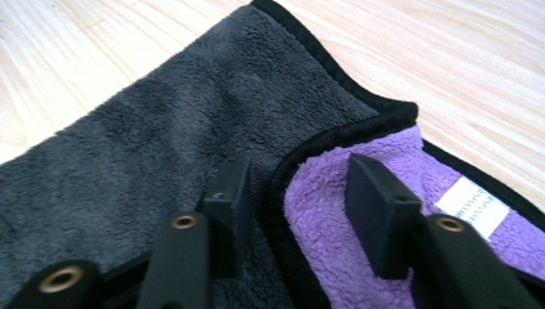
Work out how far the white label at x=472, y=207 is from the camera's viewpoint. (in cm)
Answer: 11 cm
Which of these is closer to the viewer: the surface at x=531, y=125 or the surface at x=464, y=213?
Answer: The surface at x=464, y=213
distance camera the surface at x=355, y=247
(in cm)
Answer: 9 cm
